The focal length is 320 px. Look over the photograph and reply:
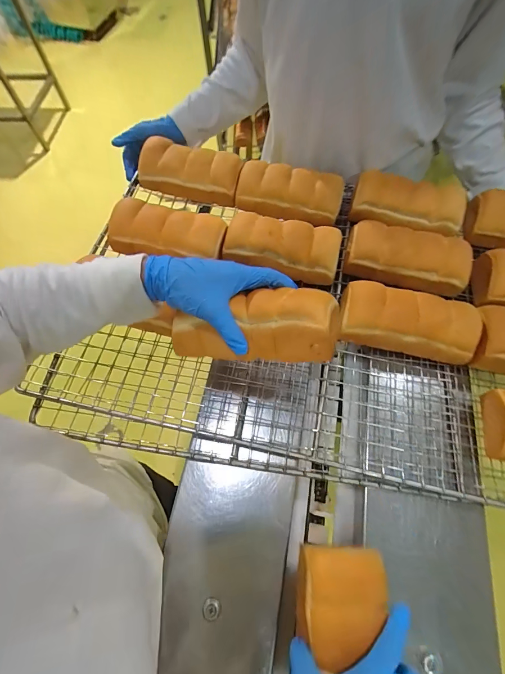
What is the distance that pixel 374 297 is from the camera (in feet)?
1.537

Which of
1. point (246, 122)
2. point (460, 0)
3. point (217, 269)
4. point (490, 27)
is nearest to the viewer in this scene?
point (217, 269)

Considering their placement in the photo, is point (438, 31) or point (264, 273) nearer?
point (264, 273)

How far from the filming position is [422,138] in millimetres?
576

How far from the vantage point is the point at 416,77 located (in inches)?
19.39

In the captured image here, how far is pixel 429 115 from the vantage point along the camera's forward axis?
1.780ft

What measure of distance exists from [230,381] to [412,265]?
1.133 feet

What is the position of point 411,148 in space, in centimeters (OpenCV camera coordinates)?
(29.8, -35.3, 59.3)

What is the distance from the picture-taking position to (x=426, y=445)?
0.441 meters

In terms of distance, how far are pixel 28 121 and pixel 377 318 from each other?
2557 mm

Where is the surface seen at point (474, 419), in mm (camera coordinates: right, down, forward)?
(318, 119, 451)

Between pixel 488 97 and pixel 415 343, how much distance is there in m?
0.468

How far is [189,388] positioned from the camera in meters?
0.472

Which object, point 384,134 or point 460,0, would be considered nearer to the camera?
point 460,0

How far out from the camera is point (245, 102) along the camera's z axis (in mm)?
675

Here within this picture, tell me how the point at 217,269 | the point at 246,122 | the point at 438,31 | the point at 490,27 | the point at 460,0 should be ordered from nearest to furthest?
the point at 217,269 → the point at 460,0 → the point at 438,31 → the point at 490,27 → the point at 246,122

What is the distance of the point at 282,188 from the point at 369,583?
1.911ft

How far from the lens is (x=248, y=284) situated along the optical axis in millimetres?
366

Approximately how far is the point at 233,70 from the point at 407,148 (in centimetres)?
37.3

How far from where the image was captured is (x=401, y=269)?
1.673ft

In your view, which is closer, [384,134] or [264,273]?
[264,273]

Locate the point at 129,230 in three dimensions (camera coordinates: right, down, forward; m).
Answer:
(-0.215, -0.185, 0.550)

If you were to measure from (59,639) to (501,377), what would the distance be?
0.600 m
